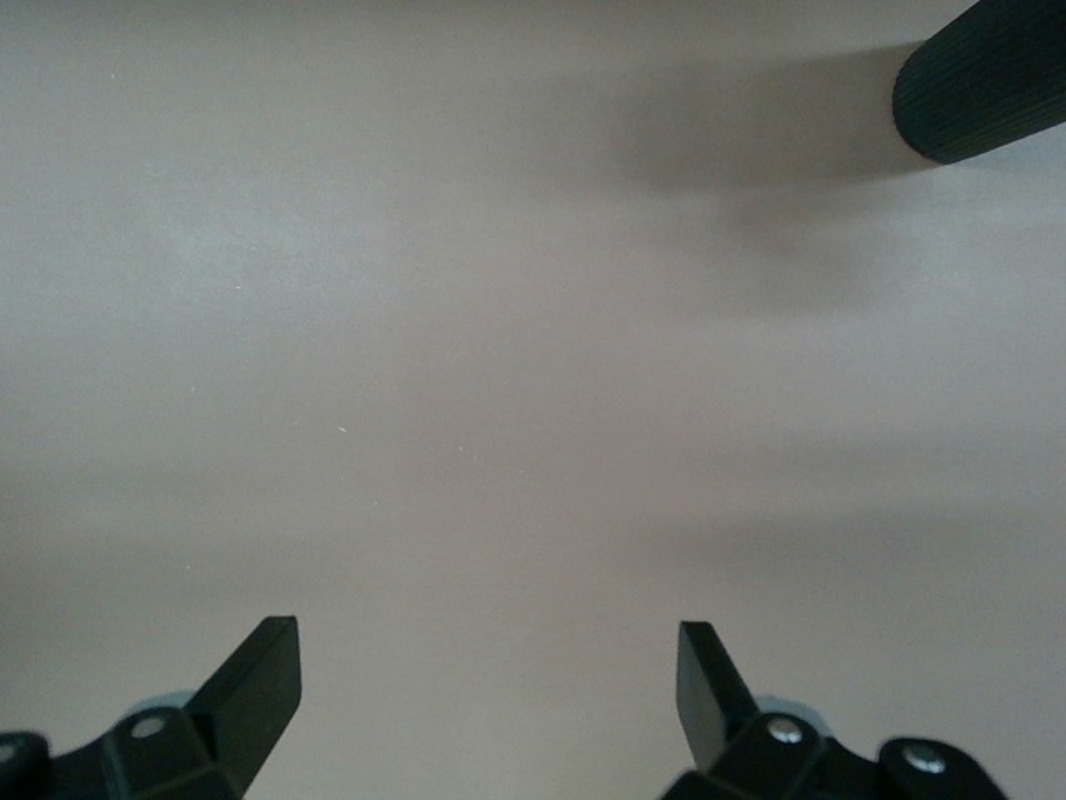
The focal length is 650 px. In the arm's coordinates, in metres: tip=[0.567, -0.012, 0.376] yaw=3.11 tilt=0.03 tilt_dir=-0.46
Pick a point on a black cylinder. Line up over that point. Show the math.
Black cylinder: pixel (983, 84)
Going straight down, the gripper lands at: (534, 428)
Error right in the picture: about 0.279 m
Error up in the picture: about 0.228 m
Picture right, in the arm's axes = (cos(yaw), sin(yaw)) = (cos(3.11), sin(3.11)) = (-1.000, 0.032)
Picture up, in the arm's axes = (-sin(yaw), cos(yaw)) = (-0.032, -1.000)
Move = error right * picture right + error up * picture up = 0.279 * (-1.000, 0.032) + 0.228 * (-0.032, -1.000) = (-0.286, -0.219) m
New position = tip + move = (0.567, -0.012) + (-0.286, -0.219) = (0.281, -0.231) m
Length of the move = sqrt((-0.286)^2 + (-0.219)^2) = 0.360 m
Lined up to begin with (within 0.02 m)? 0.360 >= 0.02, so no
